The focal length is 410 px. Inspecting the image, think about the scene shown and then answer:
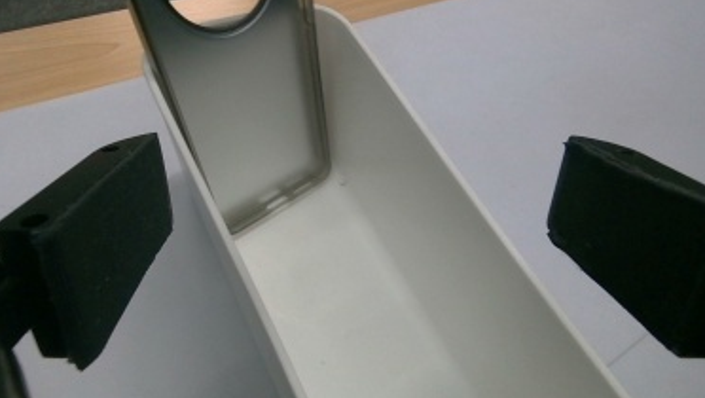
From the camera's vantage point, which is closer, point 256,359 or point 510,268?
point 510,268

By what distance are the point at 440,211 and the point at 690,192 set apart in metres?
0.119

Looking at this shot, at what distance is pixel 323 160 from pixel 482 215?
0.119m

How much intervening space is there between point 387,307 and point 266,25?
15.9 centimetres

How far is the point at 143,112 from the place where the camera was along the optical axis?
0.262 metres

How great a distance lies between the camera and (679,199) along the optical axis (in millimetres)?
68

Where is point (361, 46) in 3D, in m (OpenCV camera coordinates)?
(0.004, -0.072, 0.191)

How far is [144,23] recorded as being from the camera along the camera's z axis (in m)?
0.149

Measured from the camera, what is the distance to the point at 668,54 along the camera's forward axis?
40.6 cm

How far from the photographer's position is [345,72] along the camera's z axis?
0.685 feet

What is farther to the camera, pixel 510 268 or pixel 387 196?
pixel 387 196

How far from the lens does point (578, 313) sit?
256 mm

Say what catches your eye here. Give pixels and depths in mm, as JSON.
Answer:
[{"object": "grey plate", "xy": [245, 103], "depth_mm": 204}, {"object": "white bin", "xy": [461, 273], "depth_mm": 189}]

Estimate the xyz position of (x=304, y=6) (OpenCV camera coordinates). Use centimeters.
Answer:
(-2.3, -9.1, 19.1)

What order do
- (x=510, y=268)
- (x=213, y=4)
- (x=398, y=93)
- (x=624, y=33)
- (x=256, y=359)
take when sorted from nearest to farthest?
(x=510, y=268)
(x=398, y=93)
(x=256, y=359)
(x=213, y=4)
(x=624, y=33)

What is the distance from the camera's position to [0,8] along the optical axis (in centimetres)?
105.5

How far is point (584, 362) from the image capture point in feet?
0.475

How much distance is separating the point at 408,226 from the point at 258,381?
0.107 metres
